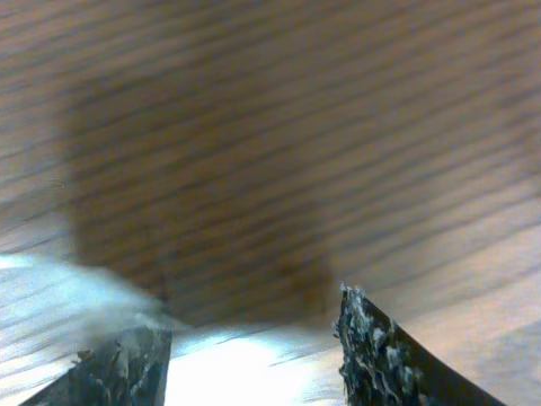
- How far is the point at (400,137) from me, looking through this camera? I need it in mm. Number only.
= 99
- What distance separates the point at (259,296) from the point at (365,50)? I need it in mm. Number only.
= 69
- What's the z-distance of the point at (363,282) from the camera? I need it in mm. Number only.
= 105
